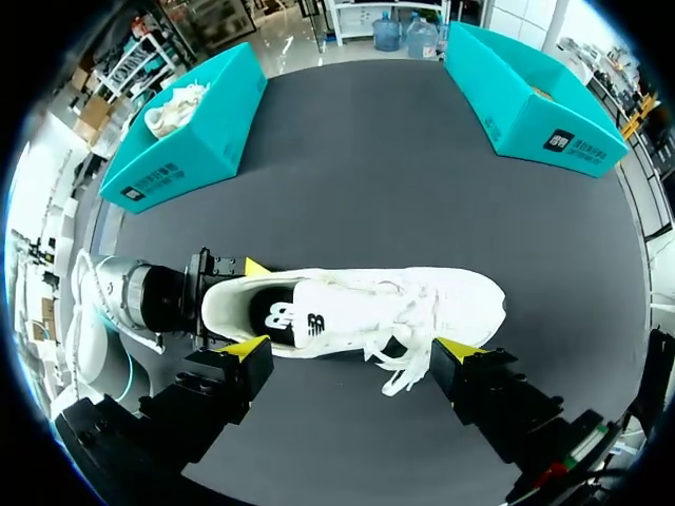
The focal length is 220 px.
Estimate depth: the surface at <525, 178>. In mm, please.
261
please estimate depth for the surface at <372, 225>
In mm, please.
271
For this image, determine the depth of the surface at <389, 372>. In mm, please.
229
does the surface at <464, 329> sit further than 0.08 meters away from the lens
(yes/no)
Yes.
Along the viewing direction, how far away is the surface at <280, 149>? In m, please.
0.318
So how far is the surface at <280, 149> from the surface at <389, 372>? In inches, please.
14.2
